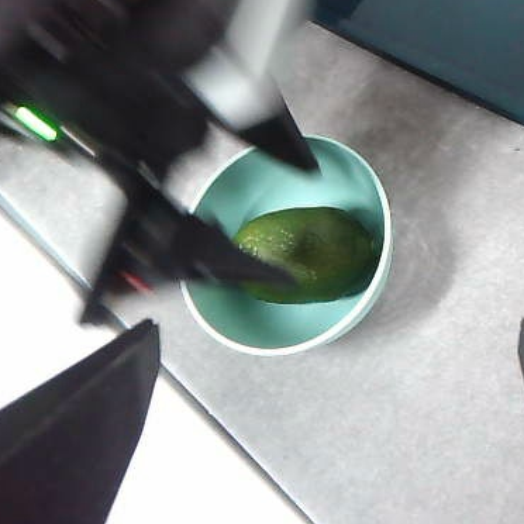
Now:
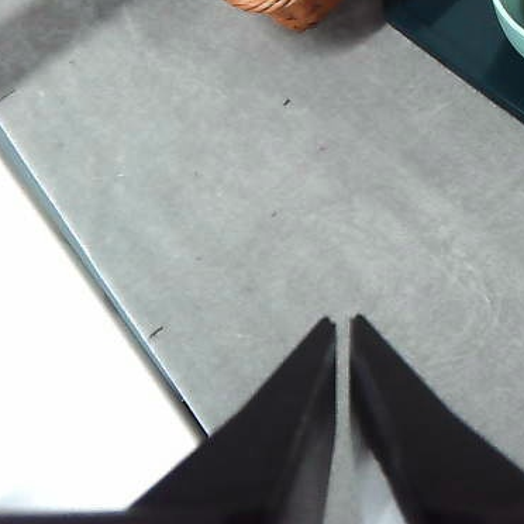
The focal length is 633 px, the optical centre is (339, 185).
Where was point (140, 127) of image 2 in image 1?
hidden
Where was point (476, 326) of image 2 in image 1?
[419, 271]
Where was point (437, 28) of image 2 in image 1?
[354, 16]
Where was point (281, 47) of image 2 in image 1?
hidden
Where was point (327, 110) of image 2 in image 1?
hidden
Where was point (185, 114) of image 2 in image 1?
hidden
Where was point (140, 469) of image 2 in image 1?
[155, 452]
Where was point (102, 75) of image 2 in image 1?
hidden
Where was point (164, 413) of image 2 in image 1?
[167, 401]
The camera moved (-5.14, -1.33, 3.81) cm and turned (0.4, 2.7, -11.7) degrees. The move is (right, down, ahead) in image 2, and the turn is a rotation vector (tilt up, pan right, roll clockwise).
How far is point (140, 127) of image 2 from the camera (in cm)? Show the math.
Match in image 1: hidden, so can't triangulate
Estimated depth ≈ 41.9 cm
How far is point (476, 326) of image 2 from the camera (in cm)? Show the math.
Match in image 1: (419, 271)
Lens distortion: small
With the camera's turn undone = (419, 271) rotated by (-0.4, -2.7, 11.7) degrees = (370, 286)
Shift in x = 370 - 476 = -106 px
Pixels from centre = 370 - 339 = 31 px
Depth = (focal length · move right - pixels from centre · move ahead) / shift = (633 · (-5.14) - 31 · 3.81) / (-106) = (-3253.62 - 118.11) / (-106) = -3371.73 / (-106) = 31.8 cm
